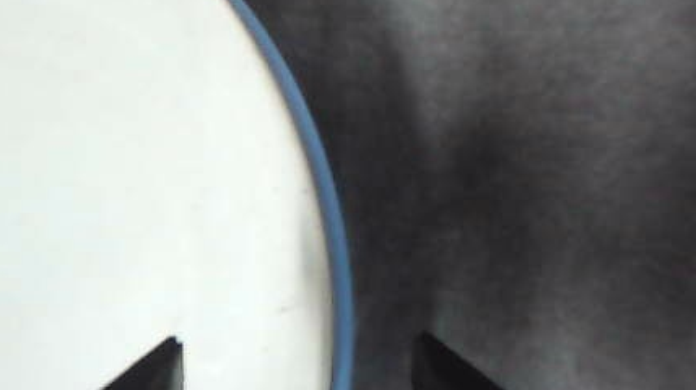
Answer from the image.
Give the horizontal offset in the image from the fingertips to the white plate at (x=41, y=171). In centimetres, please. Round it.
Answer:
6 left
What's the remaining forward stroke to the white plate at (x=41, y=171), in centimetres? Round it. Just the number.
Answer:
7
